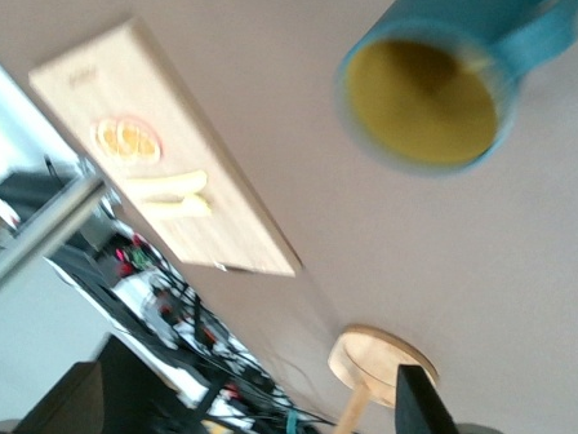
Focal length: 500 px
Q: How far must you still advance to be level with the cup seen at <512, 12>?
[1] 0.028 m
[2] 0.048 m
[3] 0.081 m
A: 3
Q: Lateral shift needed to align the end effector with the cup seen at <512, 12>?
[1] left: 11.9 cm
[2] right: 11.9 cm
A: 2
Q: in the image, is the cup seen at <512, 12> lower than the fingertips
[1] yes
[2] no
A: 2
